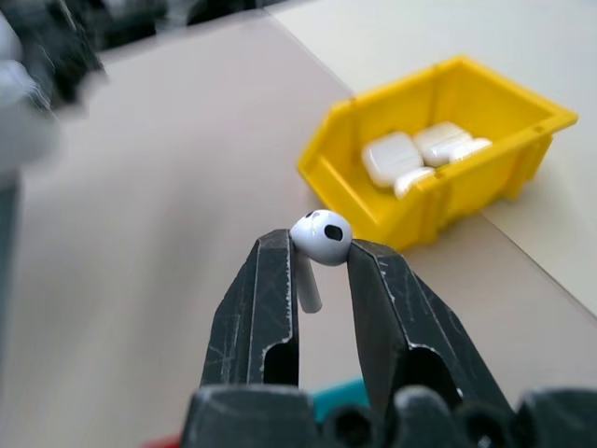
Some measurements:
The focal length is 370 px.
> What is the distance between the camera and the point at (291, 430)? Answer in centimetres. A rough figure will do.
Around 5 cm.
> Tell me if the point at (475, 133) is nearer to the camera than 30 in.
Yes.
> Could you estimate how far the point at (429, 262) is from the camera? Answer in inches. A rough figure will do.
Around 11 in.
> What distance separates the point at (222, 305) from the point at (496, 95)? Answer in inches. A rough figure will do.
Around 12 in.
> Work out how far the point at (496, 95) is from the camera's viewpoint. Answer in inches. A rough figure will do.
Around 11 in.
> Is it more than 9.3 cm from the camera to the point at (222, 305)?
No.
